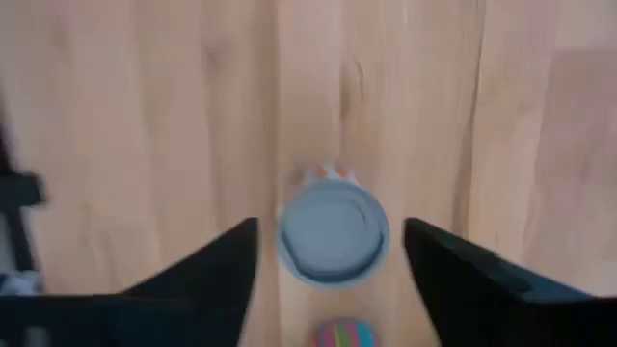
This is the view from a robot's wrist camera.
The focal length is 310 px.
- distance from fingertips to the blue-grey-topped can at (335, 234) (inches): 2.9
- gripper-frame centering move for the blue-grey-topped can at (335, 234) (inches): 0.2 right and 1.5 down
